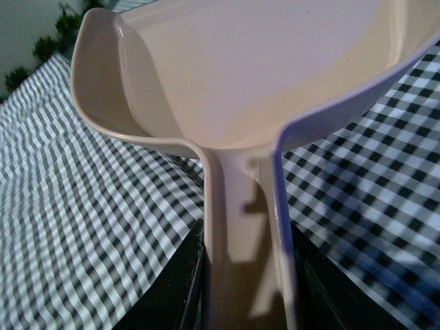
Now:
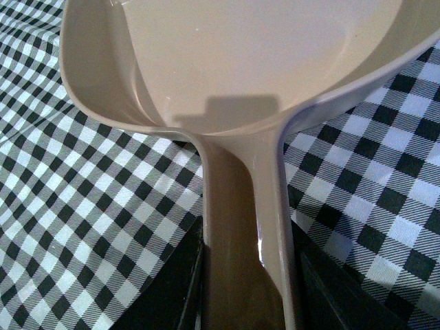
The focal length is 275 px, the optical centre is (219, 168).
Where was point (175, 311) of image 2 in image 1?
on the gripper
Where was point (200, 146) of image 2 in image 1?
moved
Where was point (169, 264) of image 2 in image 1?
on the gripper
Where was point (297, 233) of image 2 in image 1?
on the gripper
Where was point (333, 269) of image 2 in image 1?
on the gripper
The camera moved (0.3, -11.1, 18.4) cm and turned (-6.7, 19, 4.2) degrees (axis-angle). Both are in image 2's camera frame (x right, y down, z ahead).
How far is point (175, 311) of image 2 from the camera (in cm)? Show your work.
Match in image 1: it moves with the camera, so can't triangulate
Depth ≈ 6.0 cm
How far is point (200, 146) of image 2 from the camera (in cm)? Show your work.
Match in image 1: it moved, so can't triangulate
Depth ≈ 9.8 cm
